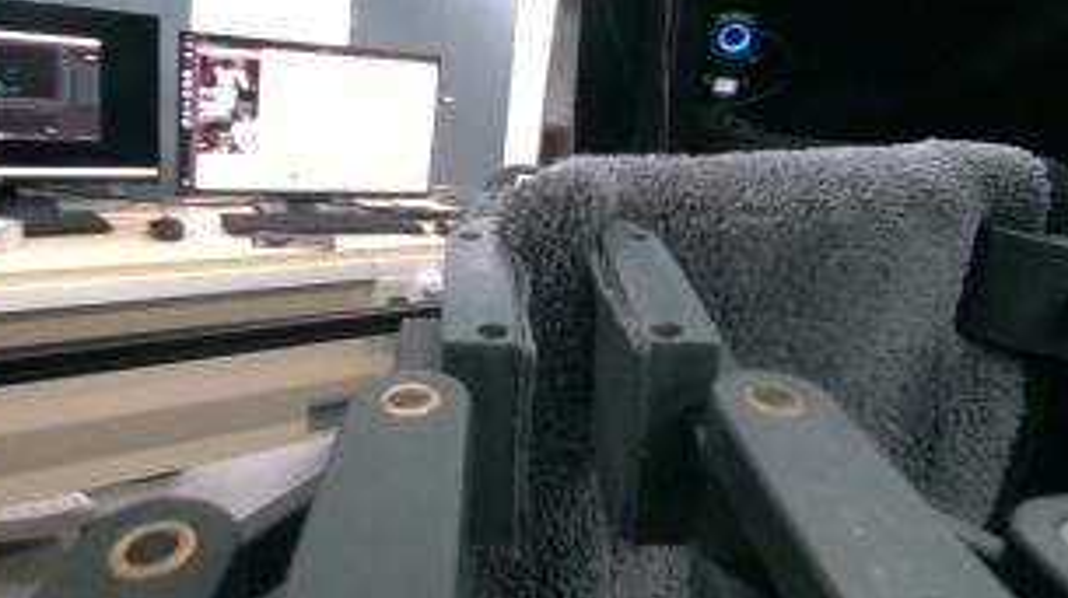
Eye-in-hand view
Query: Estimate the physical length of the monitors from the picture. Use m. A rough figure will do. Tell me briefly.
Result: 0.6 m.
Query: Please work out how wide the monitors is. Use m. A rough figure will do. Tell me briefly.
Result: roughly 0.3 m
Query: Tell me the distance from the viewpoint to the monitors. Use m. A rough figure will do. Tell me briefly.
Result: 1.8 m.
